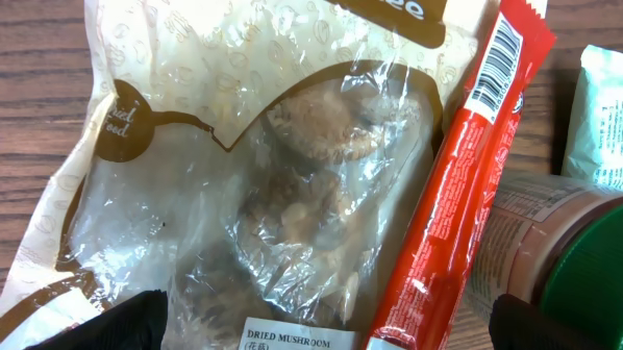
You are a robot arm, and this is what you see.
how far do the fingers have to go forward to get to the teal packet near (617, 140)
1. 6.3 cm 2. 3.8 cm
1
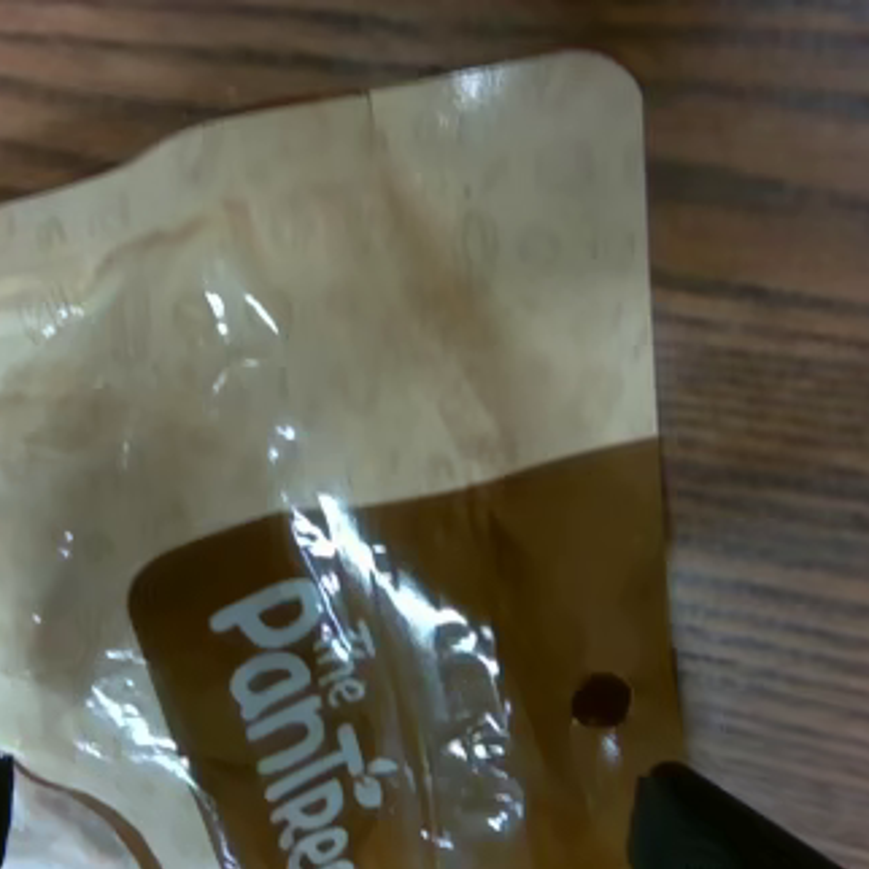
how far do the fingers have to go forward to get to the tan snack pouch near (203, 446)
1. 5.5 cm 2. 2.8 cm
2
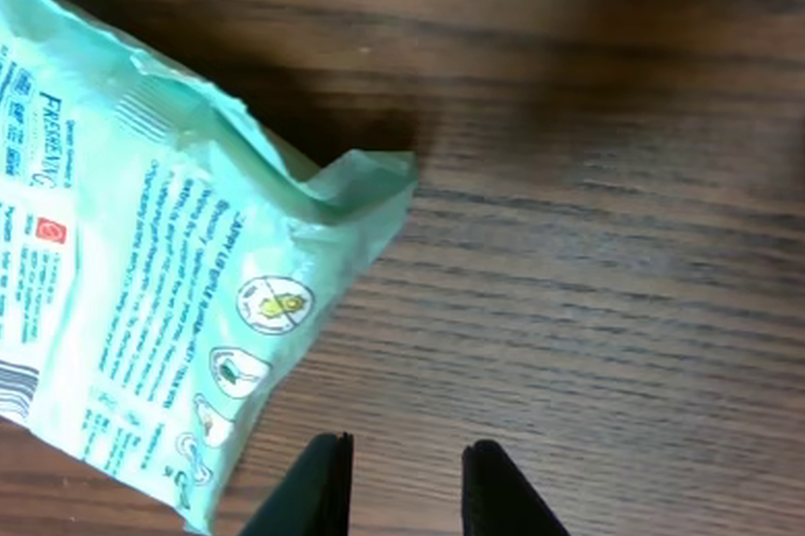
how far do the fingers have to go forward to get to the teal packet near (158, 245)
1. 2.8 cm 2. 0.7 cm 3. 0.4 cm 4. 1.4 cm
1
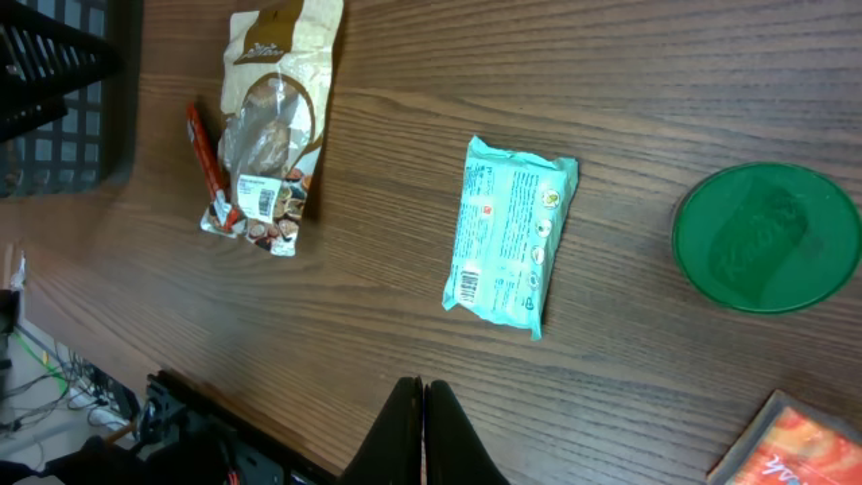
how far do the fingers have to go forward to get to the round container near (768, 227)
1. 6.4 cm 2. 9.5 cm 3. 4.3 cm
2
